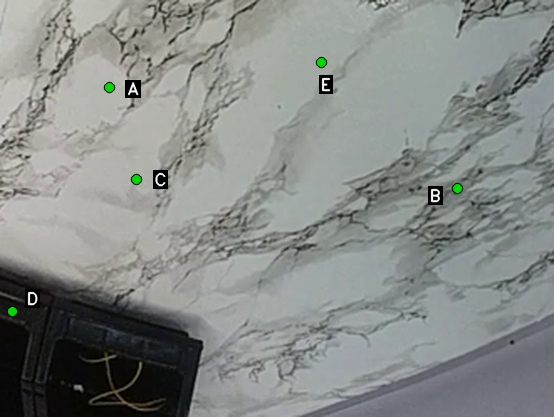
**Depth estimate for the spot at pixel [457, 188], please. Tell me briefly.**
35.9 centimeters.

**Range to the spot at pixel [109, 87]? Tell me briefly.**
Close to 32.4 centimeters.

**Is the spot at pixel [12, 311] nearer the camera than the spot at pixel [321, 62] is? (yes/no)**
no

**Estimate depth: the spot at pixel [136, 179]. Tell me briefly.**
Approximately 36.6 centimeters.

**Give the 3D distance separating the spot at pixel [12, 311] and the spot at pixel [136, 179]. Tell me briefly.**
~15.6 centimeters

